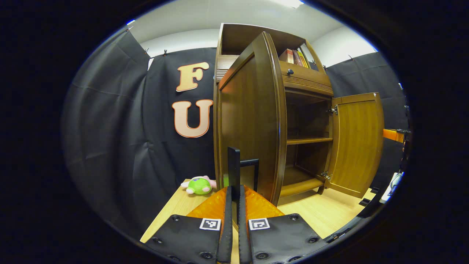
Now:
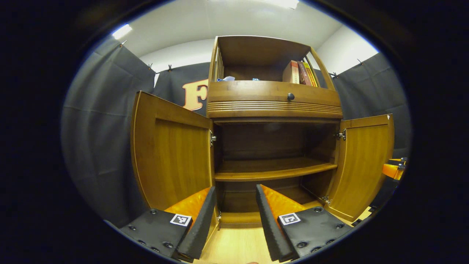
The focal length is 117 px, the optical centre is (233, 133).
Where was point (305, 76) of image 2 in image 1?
[299, 62]
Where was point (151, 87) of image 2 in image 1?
[144, 69]
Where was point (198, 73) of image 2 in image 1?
[194, 57]
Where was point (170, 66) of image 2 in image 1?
[165, 51]
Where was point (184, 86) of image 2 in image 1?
[179, 68]
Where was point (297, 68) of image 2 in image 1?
[292, 55]
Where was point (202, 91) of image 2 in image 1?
[198, 72]
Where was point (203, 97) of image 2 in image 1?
[198, 78]
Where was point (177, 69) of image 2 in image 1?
[172, 53]
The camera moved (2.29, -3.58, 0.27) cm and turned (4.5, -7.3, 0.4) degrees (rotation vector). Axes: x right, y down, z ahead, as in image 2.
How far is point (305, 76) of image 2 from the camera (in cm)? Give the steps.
In image 1: (299, 62)
Lens distortion: too large to triangulate
Estimated depth ~ 16.3 cm
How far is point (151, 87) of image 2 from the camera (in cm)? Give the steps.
In image 1: (144, 69)
Lens distortion: too large to triangulate
Estimated depth ~ 32.5 cm
